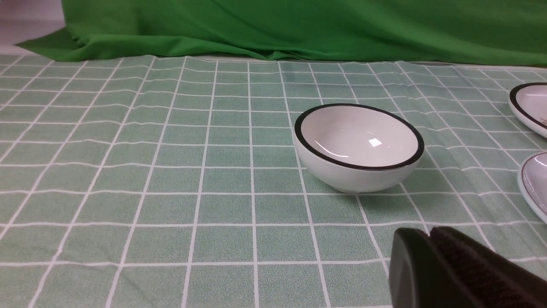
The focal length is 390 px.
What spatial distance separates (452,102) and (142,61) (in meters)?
0.446

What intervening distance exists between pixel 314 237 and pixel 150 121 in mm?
239

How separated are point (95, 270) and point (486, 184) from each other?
35.6 centimetres

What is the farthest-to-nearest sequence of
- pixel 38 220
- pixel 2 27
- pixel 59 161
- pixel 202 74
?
pixel 2 27, pixel 202 74, pixel 59 161, pixel 38 220

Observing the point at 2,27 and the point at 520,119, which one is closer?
the point at 520,119

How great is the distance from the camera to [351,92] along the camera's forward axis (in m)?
0.534

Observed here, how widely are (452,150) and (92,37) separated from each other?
504mm

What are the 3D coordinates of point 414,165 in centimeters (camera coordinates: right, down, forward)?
(11.5, 0.5, 32.0)

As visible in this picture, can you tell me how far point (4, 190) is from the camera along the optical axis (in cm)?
33.3

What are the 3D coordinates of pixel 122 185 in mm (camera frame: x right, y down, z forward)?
(-137, 24, 346)

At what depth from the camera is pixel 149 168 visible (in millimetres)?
368

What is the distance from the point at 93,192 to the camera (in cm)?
33.6

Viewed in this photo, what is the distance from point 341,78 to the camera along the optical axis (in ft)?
1.870

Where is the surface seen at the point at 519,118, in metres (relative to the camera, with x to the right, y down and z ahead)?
(0.297, -0.049, 0.472)

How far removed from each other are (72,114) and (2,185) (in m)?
0.125

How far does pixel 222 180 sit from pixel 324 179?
0.320ft

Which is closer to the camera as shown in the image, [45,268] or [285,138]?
[45,268]

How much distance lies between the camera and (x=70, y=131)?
1.354 feet

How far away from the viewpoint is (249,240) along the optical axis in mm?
303

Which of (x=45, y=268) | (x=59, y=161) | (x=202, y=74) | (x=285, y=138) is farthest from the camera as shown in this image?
(x=202, y=74)

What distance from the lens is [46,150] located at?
38.2 centimetres

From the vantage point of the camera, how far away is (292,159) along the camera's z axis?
39.6 centimetres

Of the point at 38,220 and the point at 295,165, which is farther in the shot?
the point at 295,165
